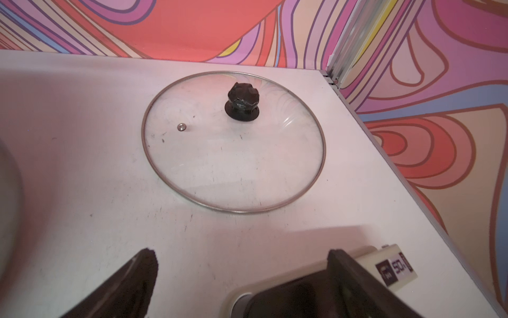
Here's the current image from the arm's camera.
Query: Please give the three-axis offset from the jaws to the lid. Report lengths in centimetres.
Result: left 2, up 0, forward 16
